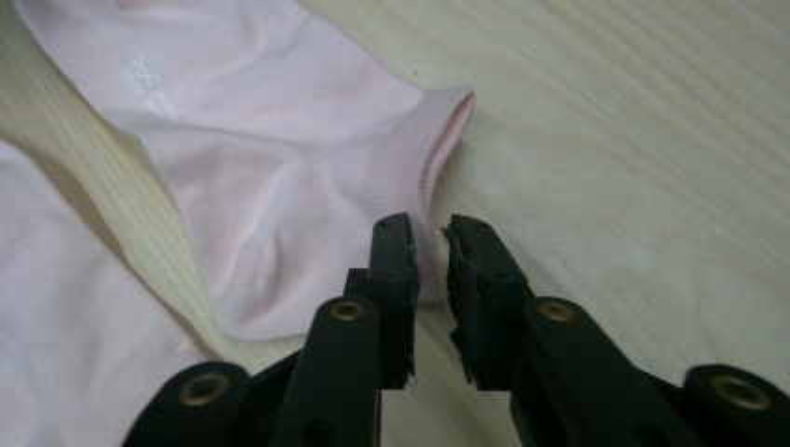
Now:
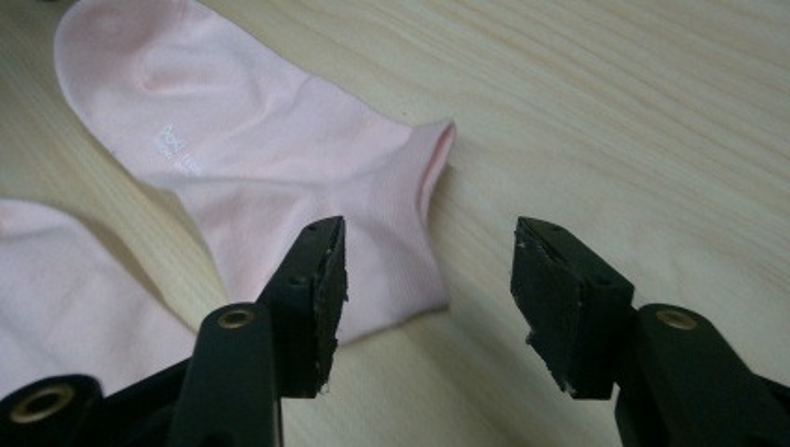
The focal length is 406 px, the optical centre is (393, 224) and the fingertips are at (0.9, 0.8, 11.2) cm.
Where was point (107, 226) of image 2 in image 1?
[64, 166]
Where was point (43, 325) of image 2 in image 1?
out of view
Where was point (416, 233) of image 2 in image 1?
[418, 216]
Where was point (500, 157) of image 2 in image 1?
[520, 137]
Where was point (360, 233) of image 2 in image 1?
[351, 208]
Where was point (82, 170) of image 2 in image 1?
[39, 96]
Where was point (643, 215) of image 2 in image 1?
[671, 222]
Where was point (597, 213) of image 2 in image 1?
[619, 214]
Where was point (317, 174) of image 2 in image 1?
[310, 134]
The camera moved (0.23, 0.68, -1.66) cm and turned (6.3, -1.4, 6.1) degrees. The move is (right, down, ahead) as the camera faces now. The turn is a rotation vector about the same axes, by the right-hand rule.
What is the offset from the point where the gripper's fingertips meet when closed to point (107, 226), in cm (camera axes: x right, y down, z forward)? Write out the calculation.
Match in image 1: (64, 166)
Lens distortion: small
With the camera's turn undone = (64, 166) rotated by (-6.3, 1.4, -6.1) degrees = (80, 245)
Disparity in x = 80 - 107 = -27 px
Pixels from centre = 80 - 393 = -313 px
Depth = (focal length * move right - pixels from centre * move ahead) / disparity = (406 * 0.23 - (-313) * (-1.66)) / (-27) = (93.38 - 519.58) / (-27) = -426.2 / (-27) = 15.8 cm
Right of the camera: about -11.3 cm
Down from the camera: about 0.1 cm
Offset = (right, down, depth) - fingertips = (-11.3, 0.1, 15.8) - (0.9, 0.8, 11.2) = (-12.2, -0.7, 4.6) cm
Would the fingertips close on that exact spot? no
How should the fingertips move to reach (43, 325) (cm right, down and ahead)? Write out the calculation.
Match in image 1: out of view, so can't triangulate
Estimated depth: about 13.4 cm
Right of the camera: about -11.7 cm
Down from the camera: about 3.4 cm
Offset = (right, down, depth) - fingertips = (-11.7, 3.4, 13.4) - (0.9, 0.8, 11.2) = (-12.6, 2.6, 2.2) cm
Would the fingertips close on that exact spot? no
